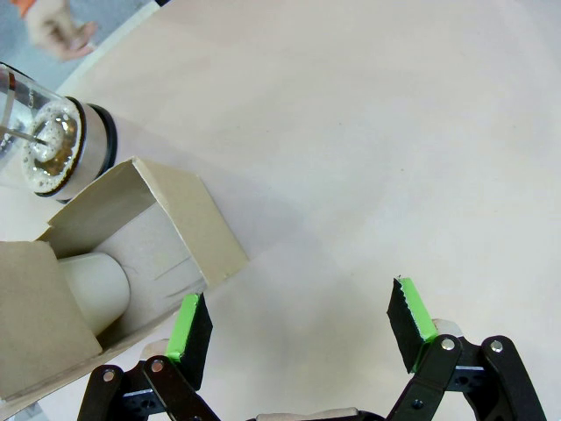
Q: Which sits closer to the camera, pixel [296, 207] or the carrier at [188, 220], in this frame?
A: The carrier at [188, 220].
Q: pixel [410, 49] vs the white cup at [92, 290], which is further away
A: Pixel [410, 49].
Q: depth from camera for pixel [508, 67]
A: 21.8 cm.
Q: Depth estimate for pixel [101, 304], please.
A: 20.6 cm.
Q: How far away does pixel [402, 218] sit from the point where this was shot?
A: 22.7 cm.
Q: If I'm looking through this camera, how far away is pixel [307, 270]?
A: 23.4 cm.
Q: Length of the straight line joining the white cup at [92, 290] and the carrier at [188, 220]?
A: 10.1 cm.
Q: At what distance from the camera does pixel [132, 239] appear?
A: 25.5 cm.
